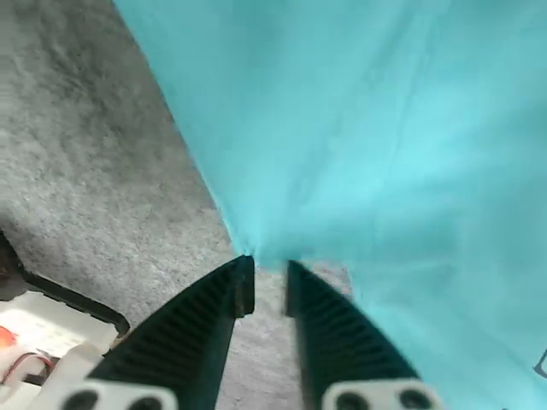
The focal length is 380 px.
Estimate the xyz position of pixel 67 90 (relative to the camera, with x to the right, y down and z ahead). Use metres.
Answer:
(-0.084, -0.045, 0.150)

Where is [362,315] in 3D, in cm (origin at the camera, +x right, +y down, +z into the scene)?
(2.1, 2.9, 10.2)

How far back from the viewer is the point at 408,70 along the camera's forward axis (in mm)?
121

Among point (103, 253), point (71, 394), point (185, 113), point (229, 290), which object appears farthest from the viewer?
point (103, 253)

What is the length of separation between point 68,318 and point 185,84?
17.1 cm

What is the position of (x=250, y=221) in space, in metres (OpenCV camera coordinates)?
(-0.013, 0.007, 0.163)

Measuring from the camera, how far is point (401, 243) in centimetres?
15.9

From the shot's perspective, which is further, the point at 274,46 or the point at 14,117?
the point at 14,117

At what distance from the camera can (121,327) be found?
0.240 m

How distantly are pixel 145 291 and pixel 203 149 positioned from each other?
0.107 meters

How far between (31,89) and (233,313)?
0.398 ft

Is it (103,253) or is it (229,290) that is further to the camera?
(103,253)

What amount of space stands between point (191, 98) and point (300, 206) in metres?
0.058

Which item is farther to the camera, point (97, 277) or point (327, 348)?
point (97, 277)

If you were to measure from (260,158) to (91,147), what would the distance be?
7.5cm

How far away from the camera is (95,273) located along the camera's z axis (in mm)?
216

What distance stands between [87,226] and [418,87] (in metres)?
0.165

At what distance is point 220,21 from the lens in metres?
0.120

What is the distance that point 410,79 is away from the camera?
0.122m

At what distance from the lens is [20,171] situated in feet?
0.590

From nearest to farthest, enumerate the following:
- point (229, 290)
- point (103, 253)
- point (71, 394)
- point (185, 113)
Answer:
1. point (71, 394)
2. point (229, 290)
3. point (185, 113)
4. point (103, 253)

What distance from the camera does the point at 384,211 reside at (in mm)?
151

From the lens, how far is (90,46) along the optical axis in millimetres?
138
